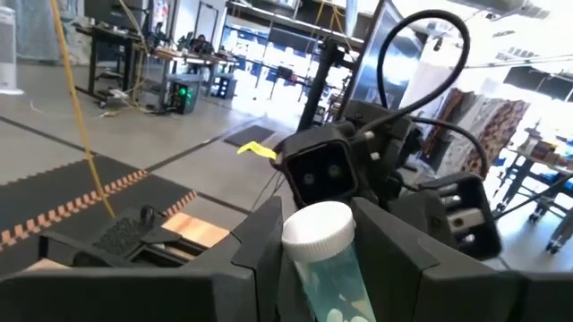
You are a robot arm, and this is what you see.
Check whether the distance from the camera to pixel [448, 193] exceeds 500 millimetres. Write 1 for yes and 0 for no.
0
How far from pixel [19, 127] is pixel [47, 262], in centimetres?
Just about 321.2 centimetres.
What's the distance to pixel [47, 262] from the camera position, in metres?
Somewhere near 0.322 metres.
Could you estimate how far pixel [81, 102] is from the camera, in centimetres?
The depth is 364.7 centimetres.
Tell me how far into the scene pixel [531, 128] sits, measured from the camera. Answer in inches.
Approximately 174.3 inches.
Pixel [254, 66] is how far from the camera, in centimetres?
Roughly 553.0 centimetres from the viewpoint.
